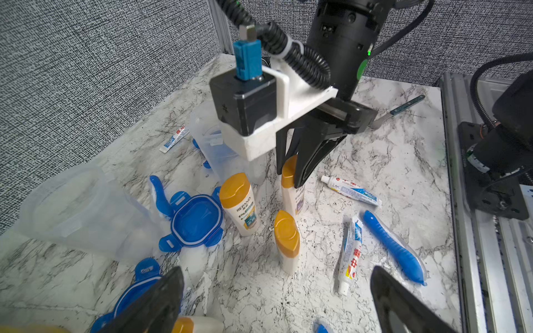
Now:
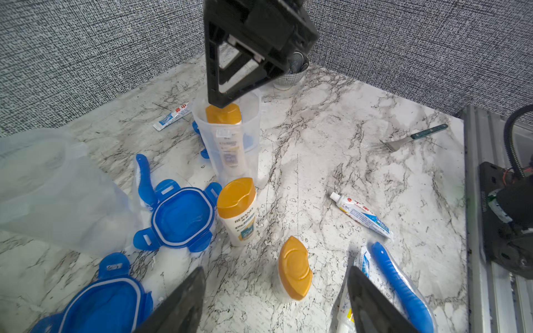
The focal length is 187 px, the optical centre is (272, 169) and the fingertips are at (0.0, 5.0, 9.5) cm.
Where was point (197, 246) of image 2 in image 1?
[211, 241]
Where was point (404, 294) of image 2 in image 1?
[395, 250]
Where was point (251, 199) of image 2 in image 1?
[247, 189]
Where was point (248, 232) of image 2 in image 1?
[252, 220]
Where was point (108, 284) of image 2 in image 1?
[144, 283]
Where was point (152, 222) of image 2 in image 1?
[172, 228]
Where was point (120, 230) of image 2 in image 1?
[147, 239]
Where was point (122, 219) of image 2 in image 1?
[147, 229]
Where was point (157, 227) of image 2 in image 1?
[177, 232]
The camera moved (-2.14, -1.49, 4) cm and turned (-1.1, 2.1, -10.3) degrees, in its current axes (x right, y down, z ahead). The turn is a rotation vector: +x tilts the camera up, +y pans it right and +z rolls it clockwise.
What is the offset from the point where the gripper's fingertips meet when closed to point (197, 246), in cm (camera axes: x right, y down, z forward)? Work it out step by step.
Same point in image 1: (211, 241)
Lens distortion: small
With the camera's turn undone = (211, 241) rotated by (1.1, -2.1, 10.3) degrees = (192, 225)
Disparity in y = 225 - 246 = -21 px
Pixels from centre = 225 - 169 = 56 px
Depth = (focal length · move down - pixels from centre · move ahead) / disparity = (187 · (-1.49) - 56 · 4) / (-21) = (-278.63 - 224) / (-21) = -502.63 / (-21) = 23.9 cm
Right of the camera ≈ -9.6 cm
Down from the camera ≈ 9.3 cm
Offset = (right, down, depth) - fingertips = (-9.6, 9.3, 23.9) - (0.0, 5.0, 9.5) = (-9.6, 4.3, 14.4) cm
Would the fingertips close on that exact spot? no
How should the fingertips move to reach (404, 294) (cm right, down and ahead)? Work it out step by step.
Same point in image 1: (395, 250)
Lens distortion: small
With the camera's turn undone = (395, 250) rotated by (1.1, -2.1, 10.3) degrees = (369, 264)
Disparity in x = 369 - 404 = -35 px
Pixels from centre = 369 - 272 = 97 px
Depth = (focal length · move right - pixels from centre · move ahead) / disparity = (187 · (-2.14) - 97 · 4) / (-35) = (-400.18 - 388) / (-35) = -788.18 / (-35) = 22.5 cm
Right of the camera ≈ 15.9 cm
Down from the camera ≈ 14.2 cm
Offset = (right, down, depth) - fingertips = (15.9, 14.2, 22.5) - (0.0, 5.0, 9.5) = (15.9, 9.2, 13.0) cm
Would the fingertips close on that exact spot? no
